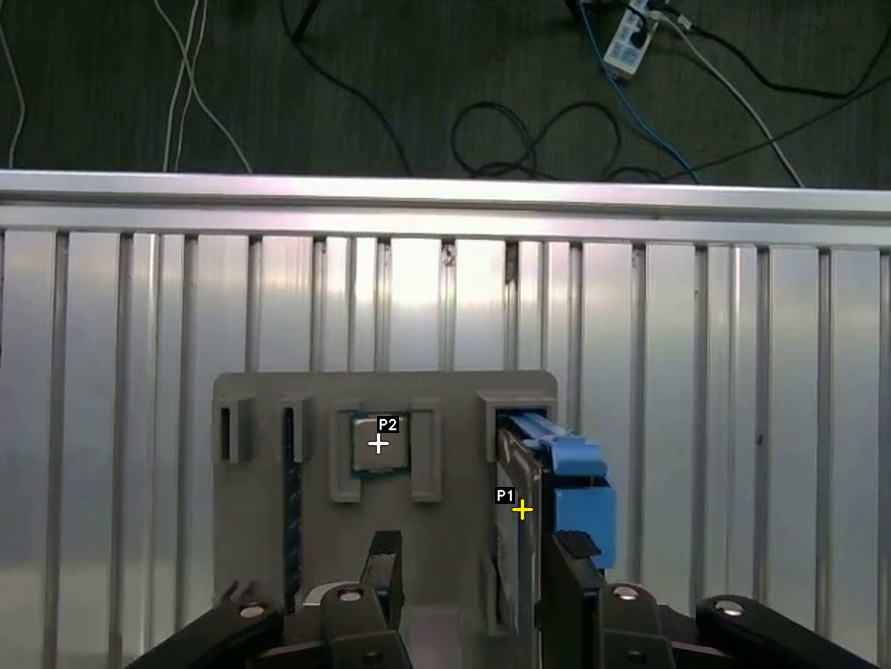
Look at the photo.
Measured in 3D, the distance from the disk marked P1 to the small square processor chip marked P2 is 5.0 inches.
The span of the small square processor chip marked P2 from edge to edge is 1.2 inches.
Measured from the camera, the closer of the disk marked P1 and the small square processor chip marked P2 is the disk.
